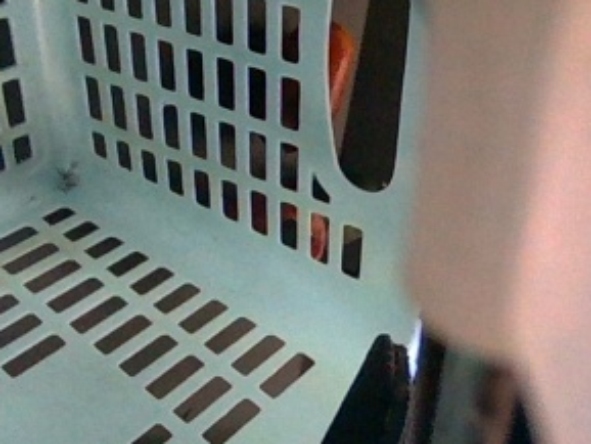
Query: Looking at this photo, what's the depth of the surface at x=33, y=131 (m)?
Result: 0.371 m.
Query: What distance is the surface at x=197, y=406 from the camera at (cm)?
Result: Approximately 29.9 cm.
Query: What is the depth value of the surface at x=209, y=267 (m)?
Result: That's 0.349 m.
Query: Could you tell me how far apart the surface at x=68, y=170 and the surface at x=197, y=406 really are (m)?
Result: Around 0.143 m, point to point.
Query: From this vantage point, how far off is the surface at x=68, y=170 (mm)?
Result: I'd estimate 386 mm.
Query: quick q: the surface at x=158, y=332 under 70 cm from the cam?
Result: yes
